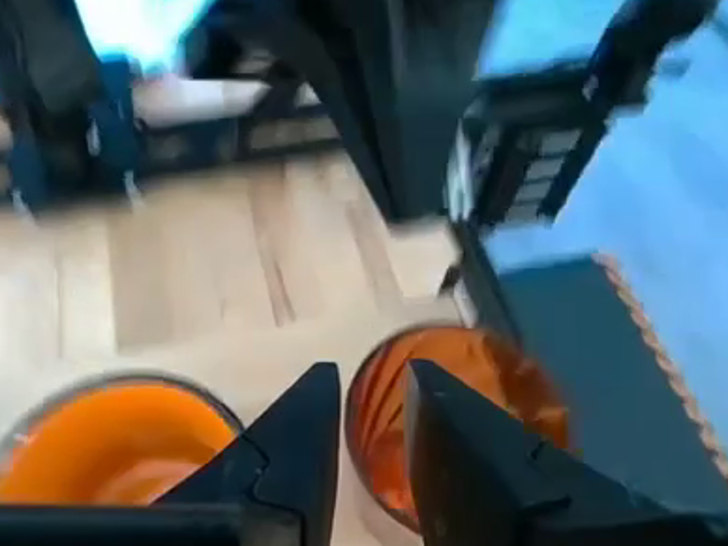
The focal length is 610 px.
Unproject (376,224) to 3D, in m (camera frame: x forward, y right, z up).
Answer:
(0.626, 0.011, 0.050)

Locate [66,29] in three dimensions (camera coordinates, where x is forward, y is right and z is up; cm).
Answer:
(48.7, -24.7, 20.3)

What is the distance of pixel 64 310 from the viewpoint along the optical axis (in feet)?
1.760

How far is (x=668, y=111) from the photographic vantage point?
153.7cm

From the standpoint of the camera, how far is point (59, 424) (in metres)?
0.244

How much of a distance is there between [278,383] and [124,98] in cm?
38.2

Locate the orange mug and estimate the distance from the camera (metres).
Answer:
(109, 434), 0.274 metres

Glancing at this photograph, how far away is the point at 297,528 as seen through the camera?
0.171ft

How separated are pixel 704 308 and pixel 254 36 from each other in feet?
4.091

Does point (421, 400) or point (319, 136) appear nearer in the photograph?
point (421, 400)

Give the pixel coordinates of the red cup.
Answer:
(387,409)

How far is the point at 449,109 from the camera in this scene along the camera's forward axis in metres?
0.180

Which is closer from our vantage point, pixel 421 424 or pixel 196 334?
pixel 421 424

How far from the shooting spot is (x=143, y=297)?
553mm

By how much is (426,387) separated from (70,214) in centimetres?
59.3

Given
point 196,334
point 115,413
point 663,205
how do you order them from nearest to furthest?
point 115,413, point 196,334, point 663,205

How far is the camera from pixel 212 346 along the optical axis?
0.372 m

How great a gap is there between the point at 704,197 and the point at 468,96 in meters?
1.408

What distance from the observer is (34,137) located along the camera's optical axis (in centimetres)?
54.2
